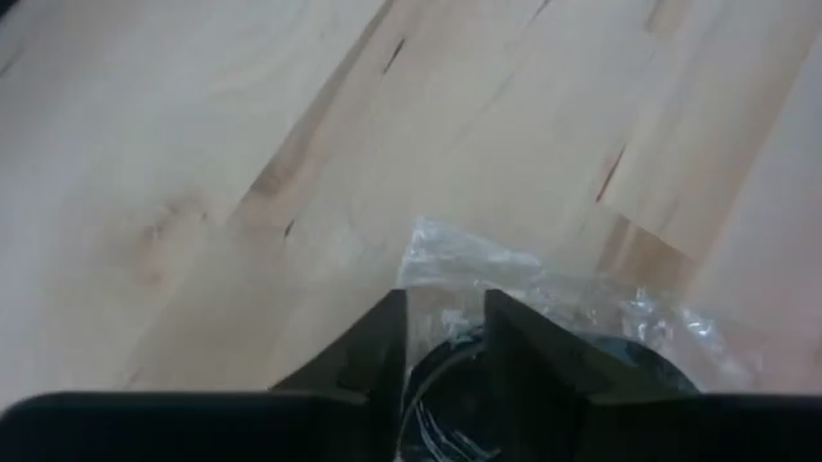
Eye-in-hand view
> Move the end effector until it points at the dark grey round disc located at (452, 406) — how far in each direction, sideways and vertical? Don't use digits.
Right: zero centimetres, down: three centimetres
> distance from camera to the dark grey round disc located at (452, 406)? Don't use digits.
Twelve centimetres
